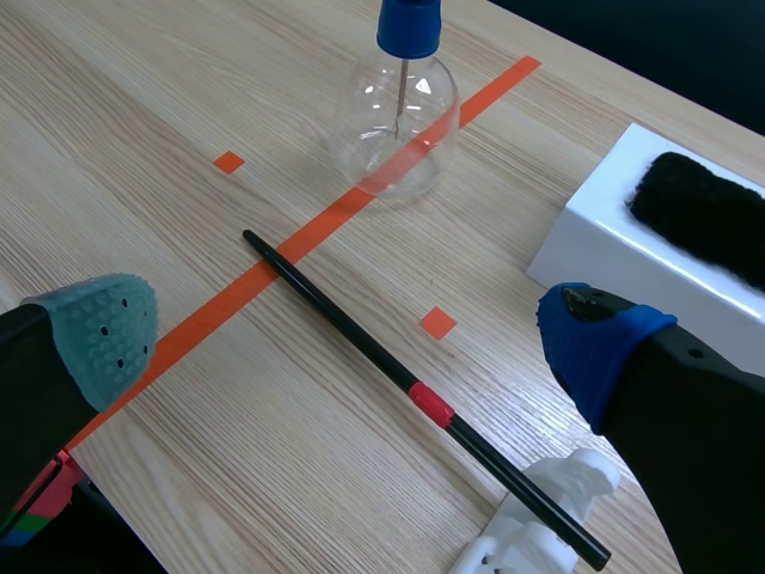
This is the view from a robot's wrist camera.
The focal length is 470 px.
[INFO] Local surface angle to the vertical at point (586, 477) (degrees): 5
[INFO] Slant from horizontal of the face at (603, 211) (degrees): 1
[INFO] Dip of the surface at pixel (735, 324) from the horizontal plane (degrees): 89
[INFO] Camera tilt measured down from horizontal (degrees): 59
